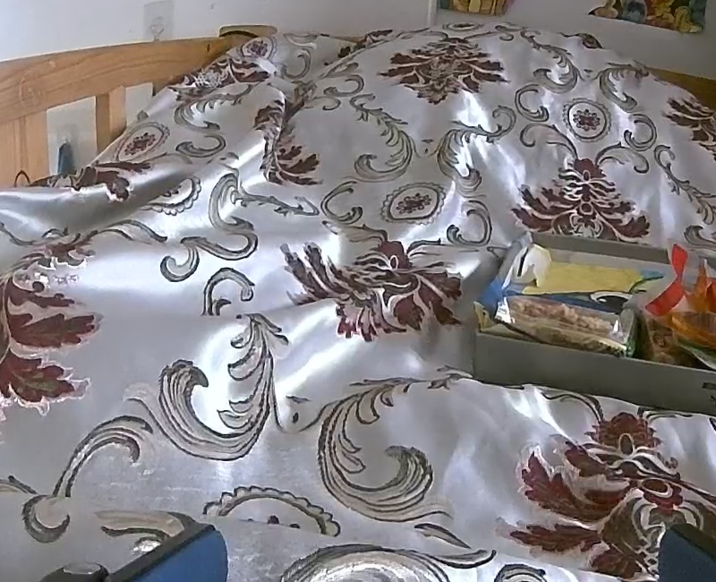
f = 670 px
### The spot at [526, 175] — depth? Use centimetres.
approximately 72.5 centimetres

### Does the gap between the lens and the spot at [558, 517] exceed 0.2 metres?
yes

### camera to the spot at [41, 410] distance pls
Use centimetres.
approximately 28.0 centimetres

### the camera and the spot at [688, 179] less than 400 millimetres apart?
no

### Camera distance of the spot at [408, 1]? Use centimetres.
approximately 119.2 centimetres

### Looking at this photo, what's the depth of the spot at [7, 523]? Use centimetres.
approximately 19.5 centimetres

